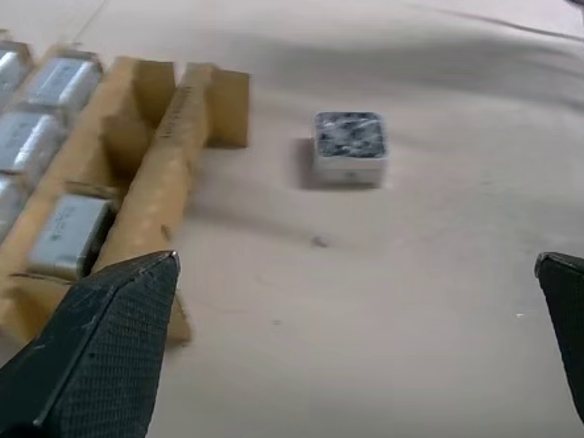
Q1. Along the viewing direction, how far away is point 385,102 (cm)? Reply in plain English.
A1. The estimated depth of point 385,102 from the camera is 35.1 centimetres.

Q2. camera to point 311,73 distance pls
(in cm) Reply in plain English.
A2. Along the camera's viewing axis, point 311,73 is 36.6 centimetres out.

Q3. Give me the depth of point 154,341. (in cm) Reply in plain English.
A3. The picture puts point 154,341 at a depth of 9.1 centimetres.

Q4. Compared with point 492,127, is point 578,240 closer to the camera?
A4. yep

